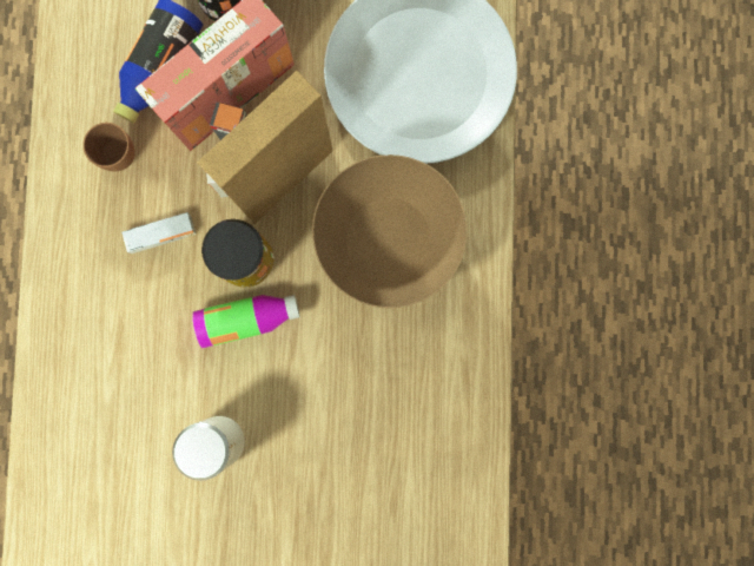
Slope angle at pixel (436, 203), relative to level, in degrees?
approximately 60 degrees
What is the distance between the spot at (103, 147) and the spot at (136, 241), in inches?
approximately 5 inches
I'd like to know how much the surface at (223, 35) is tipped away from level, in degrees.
approximately 0 degrees
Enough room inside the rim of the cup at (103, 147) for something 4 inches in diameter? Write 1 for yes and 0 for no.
0
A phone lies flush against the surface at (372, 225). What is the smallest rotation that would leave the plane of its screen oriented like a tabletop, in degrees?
approximately 0 degrees
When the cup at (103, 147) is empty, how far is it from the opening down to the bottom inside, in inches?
approximately 2 inches
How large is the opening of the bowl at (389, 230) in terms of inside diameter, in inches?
approximately 7 inches
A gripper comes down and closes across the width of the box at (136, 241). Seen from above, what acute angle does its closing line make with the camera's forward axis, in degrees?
approximately 17 degrees
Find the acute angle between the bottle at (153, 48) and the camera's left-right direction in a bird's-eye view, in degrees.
approximately 63 degrees
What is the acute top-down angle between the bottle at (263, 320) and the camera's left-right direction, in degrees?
approximately 13 degrees
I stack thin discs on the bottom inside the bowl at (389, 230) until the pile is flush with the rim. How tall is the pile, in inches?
approximately 3 inches
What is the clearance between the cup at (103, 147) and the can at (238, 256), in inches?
approximately 6 inches
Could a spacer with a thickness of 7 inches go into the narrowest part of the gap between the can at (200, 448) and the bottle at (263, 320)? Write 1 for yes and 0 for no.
0
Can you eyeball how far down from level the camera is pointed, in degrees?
approximately 85 degrees
